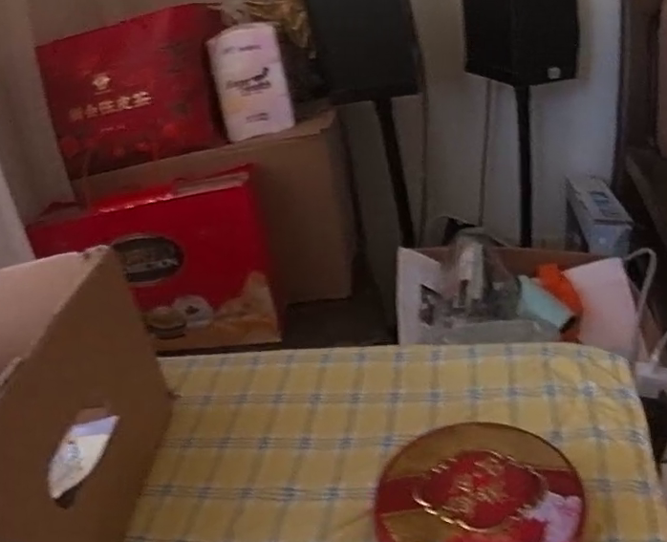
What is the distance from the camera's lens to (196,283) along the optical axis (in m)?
0.776

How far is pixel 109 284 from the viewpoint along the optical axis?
367 mm

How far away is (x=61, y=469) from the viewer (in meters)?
0.318

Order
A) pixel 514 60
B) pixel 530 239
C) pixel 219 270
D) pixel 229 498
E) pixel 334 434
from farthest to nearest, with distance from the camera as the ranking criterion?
pixel 530 239 → pixel 514 60 → pixel 219 270 → pixel 334 434 → pixel 229 498

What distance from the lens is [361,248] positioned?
1.058 m

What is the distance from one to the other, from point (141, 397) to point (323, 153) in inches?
19.12

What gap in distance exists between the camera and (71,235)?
0.743m

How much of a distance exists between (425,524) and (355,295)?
2.131ft

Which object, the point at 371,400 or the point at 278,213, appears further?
the point at 278,213

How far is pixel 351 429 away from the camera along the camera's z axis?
39.7 centimetres

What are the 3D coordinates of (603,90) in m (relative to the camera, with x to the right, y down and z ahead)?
(0.521, -0.377, 1.034)

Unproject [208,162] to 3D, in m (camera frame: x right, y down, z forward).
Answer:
(-0.166, -0.151, 0.784)

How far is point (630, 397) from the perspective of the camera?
1.266 ft

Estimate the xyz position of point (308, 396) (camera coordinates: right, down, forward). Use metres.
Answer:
(-0.019, 0.094, 0.436)

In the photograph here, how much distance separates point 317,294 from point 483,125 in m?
0.474

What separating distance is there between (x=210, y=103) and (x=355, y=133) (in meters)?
0.344

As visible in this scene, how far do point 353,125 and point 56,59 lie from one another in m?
0.529

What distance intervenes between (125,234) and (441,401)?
19.73 inches

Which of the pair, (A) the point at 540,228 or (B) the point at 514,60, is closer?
(B) the point at 514,60

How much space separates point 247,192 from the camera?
72.1 cm

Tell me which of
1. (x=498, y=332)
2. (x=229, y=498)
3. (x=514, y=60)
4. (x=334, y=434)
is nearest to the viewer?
(x=229, y=498)

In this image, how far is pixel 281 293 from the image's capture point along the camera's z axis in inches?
33.42

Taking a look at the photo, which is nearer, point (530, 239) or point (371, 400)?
point (371, 400)
